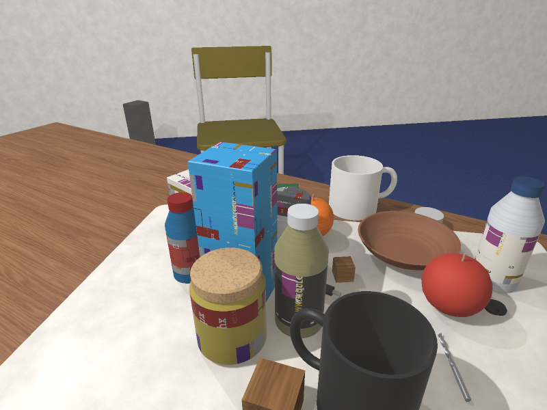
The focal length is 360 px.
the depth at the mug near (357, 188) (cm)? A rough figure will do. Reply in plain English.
Looking through the camera, the mug near (357, 188) is about 59 cm away.
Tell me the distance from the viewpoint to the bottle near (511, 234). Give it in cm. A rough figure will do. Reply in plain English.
Seen from the camera, the bottle near (511, 234) lies at a depth of 42 cm.
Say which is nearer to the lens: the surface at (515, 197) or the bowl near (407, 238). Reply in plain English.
Of the surface at (515, 197) and the bowl near (407, 238), the camera is closer to the surface at (515, 197).
